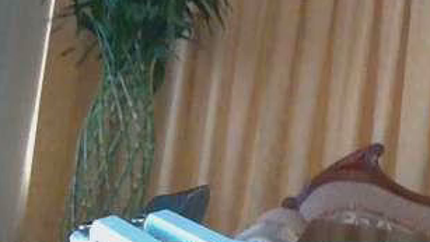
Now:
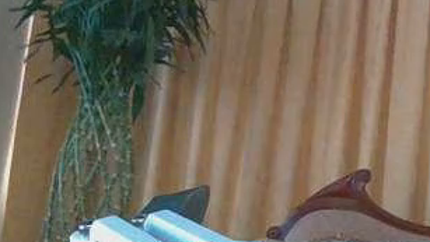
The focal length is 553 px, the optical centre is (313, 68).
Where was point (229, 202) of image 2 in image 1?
[244, 175]
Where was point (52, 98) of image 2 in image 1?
[76, 71]
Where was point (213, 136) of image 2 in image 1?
[230, 110]
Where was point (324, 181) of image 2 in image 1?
[338, 154]
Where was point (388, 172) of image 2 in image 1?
[402, 146]
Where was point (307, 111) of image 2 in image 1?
[322, 86]
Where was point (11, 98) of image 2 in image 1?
[36, 71]
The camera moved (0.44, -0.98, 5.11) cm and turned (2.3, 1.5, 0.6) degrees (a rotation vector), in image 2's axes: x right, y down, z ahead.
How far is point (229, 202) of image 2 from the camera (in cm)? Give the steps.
Match in image 1: (244, 175)
Lens distortion: small
Without the rotation = (244, 175) rotated by (-2.3, -1.5, -0.6) degrees = (230, 199)
Parallax in y = 199 − 202 = -3 px, too small to triangulate
Depth ≈ 274.3 cm
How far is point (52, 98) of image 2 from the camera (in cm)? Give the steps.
Match in image 1: (76, 71)
Lens distortion: small
Without the rotation = (76, 71) rotated by (-2.3, -1.5, -0.6) degrees = (59, 96)
Parallax in x = 59 − 52 = 7 px, too small to triangulate
Depth ≈ 283.8 cm
